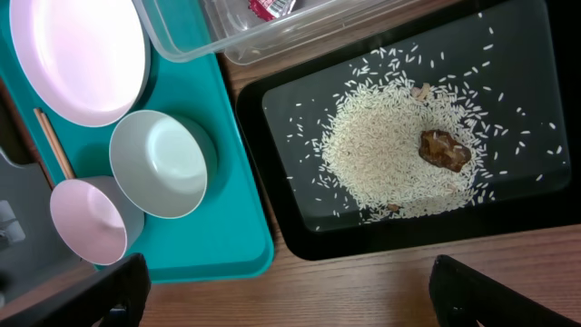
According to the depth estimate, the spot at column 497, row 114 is 25.1 centimetres from the camera.
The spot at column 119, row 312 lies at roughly 8.1 centimetres from the camera.
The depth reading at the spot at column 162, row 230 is 40.1 centimetres.
